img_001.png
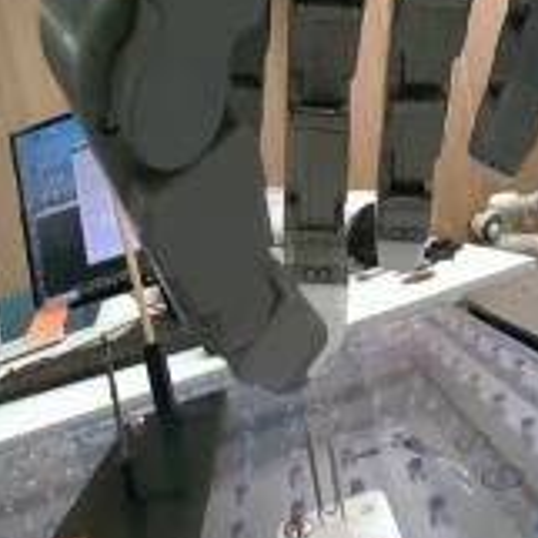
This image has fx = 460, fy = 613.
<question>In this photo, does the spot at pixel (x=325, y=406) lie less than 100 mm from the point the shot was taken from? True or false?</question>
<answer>False</answer>
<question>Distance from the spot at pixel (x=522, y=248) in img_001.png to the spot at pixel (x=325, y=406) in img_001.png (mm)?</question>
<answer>Roughly 2520 mm</answer>
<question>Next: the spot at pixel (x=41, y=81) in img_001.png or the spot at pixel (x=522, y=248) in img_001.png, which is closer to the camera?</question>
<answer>The spot at pixel (x=522, y=248) in img_001.png</answer>
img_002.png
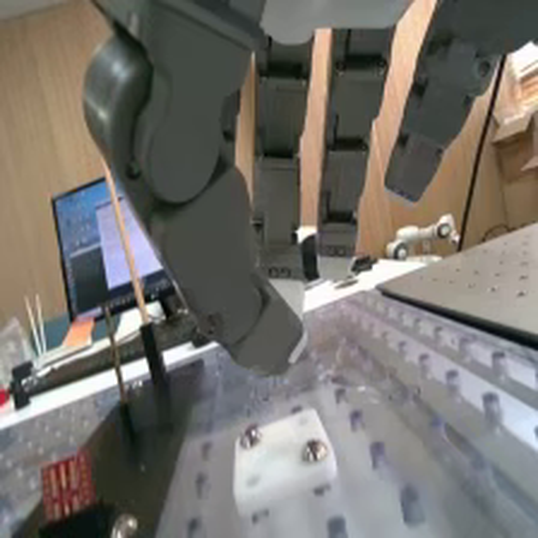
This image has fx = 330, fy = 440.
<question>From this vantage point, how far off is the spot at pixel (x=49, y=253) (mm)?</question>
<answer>Roughly 2649 mm</answer>
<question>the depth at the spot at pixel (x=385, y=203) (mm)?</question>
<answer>Roughly 2673 mm</answer>
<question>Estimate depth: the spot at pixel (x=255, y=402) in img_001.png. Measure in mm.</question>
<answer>Roughly 296 mm</answer>
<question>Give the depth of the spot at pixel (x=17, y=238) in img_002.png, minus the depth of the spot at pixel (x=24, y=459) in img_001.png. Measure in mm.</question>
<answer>2306 mm</answer>
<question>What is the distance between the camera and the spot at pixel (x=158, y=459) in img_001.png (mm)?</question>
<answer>Roughly 249 mm</answer>
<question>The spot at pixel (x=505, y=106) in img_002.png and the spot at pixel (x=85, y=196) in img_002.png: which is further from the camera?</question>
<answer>The spot at pixel (x=505, y=106) in img_002.png</answer>
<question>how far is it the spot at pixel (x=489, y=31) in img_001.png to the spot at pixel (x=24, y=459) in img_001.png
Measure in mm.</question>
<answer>Roughly 2842 mm</answer>
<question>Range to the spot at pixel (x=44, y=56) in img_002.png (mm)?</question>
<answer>Roughly 2668 mm</answer>
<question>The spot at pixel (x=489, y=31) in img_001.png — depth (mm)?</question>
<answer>Roughly 2512 mm</answer>
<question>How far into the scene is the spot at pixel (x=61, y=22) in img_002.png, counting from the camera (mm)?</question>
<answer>Roughly 2659 mm</answer>
